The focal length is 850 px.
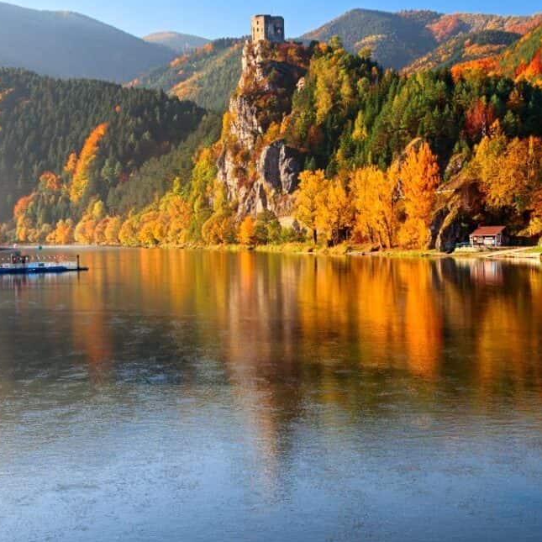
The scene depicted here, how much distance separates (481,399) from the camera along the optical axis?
2926cm

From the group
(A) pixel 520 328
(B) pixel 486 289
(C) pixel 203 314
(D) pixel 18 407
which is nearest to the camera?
(D) pixel 18 407

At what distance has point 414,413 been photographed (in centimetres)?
2733

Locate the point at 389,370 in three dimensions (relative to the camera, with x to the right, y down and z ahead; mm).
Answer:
(4811, 4007, 34768)

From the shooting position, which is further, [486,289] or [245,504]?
[486,289]

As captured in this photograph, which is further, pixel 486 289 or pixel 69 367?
pixel 486 289

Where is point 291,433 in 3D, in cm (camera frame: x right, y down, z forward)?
(60, 478, 2550)

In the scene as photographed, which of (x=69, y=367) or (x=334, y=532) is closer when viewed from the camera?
(x=334, y=532)

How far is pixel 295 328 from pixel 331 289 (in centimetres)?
2523

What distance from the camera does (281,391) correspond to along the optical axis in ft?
103

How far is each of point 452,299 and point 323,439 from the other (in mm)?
39515

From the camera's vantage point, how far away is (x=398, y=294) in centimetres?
6689

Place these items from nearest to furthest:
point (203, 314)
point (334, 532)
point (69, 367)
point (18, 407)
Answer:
point (334, 532)
point (18, 407)
point (69, 367)
point (203, 314)

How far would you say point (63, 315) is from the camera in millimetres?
58598

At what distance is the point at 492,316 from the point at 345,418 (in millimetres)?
27518

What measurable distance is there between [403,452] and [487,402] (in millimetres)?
6853

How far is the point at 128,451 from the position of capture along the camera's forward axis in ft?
77.9

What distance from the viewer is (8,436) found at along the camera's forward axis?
83.6 ft

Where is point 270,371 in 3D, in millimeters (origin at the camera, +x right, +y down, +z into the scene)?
(-32, 4145, 35372)

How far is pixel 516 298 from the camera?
61856 mm

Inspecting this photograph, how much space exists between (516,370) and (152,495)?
1916cm

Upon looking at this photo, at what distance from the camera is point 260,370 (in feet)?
118

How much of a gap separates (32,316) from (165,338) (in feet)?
56.3
